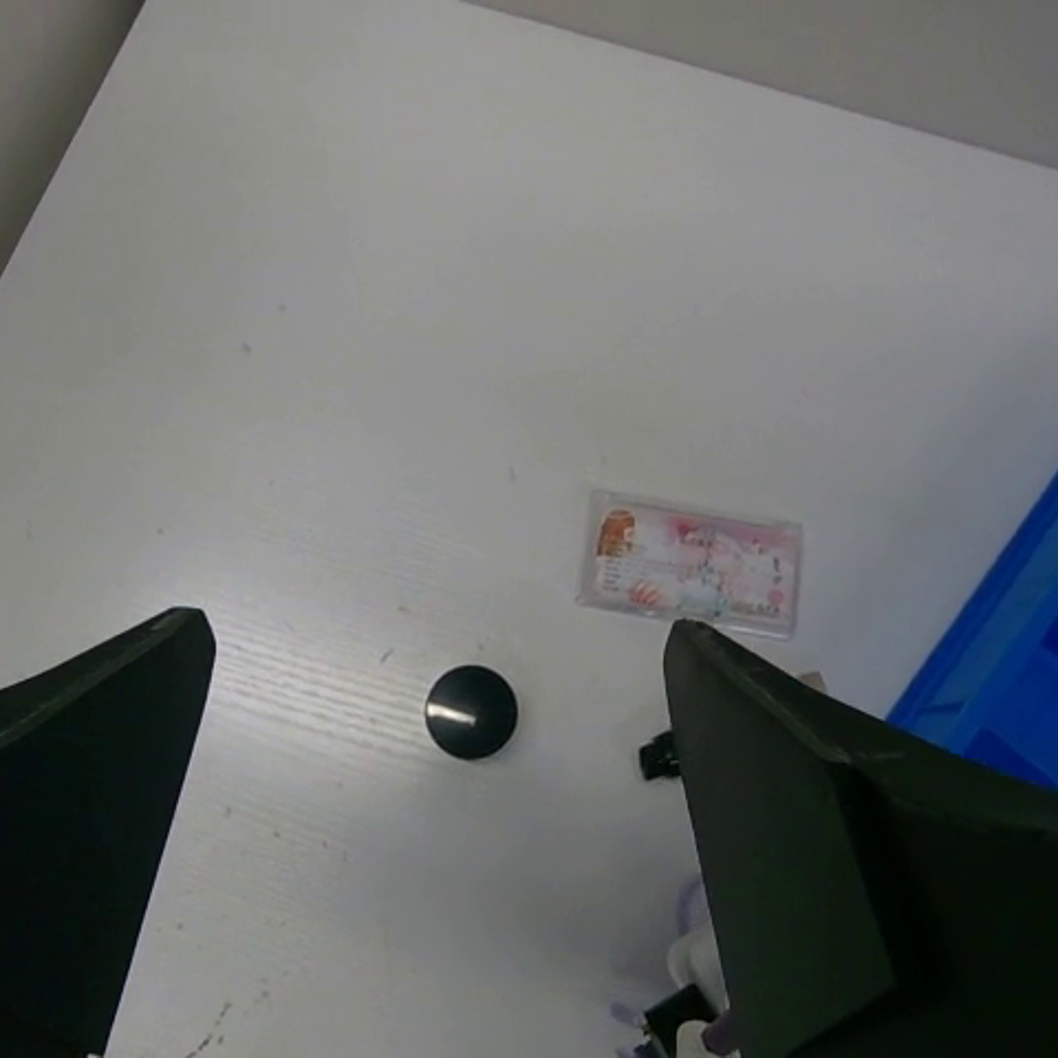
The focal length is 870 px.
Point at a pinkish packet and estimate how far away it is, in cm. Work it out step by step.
Pixel: (724, 571)
Edge pixels: (590, 548), (797, 582)
Size in the image = sqrt((797 - 590)**2 + (582 - 548)**2) = 210 px
True size ~ 11.4 cm
Depth = focal length * true size / size in the image = 870 * 11.4 / 210 = 47.2 cm
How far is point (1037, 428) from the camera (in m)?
0.499
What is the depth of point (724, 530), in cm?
47.6
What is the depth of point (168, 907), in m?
0.421
